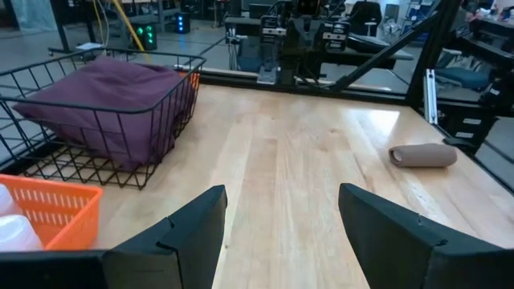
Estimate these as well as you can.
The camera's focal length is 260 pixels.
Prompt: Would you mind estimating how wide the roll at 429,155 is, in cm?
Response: 3.7 centimetres.

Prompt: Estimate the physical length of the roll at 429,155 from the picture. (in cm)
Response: 11.1 centimetres.

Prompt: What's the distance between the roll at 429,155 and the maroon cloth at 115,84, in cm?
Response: 53.6 centimetres.

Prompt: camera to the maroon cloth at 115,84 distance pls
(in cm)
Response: 42.1 centimetres.

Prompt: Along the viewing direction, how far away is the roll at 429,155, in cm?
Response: 43.7 centimetres.

